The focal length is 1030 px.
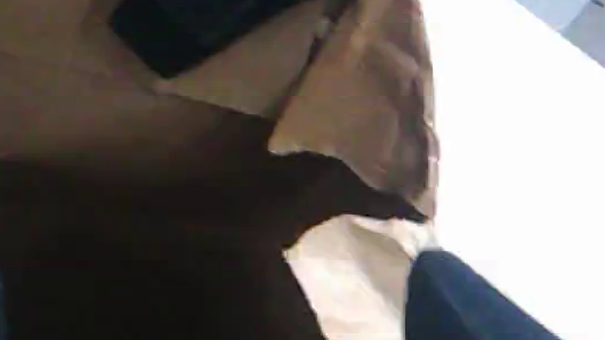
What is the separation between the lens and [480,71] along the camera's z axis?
70.1 centimetres

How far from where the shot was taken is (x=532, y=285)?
1.913 feet

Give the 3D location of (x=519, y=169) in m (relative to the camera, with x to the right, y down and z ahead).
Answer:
(0.131, -0.001, 0.645)

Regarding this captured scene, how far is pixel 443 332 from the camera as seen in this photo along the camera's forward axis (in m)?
0.11

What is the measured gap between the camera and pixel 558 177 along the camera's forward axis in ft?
2.14

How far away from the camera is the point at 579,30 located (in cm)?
217.5

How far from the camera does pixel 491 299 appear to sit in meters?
0.11

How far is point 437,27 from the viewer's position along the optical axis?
28.33 inches

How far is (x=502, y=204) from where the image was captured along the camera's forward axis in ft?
2.03

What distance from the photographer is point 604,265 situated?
612mm
